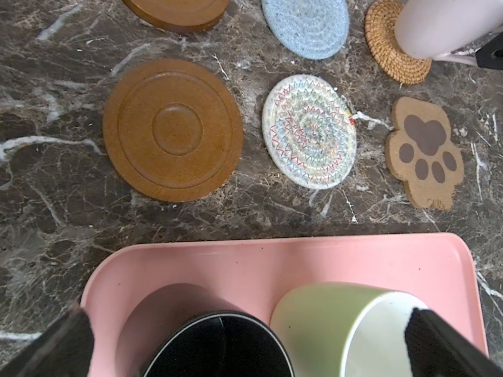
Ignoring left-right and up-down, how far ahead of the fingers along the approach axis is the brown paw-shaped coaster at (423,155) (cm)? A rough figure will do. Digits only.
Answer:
26
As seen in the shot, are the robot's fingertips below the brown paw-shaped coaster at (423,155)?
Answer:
yes
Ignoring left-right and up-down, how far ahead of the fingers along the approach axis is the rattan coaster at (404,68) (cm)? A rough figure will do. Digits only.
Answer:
32
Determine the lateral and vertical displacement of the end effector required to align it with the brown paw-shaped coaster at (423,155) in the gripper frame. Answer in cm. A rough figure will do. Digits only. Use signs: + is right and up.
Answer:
(20, -8)
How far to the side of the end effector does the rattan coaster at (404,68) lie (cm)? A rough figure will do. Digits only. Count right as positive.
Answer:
19
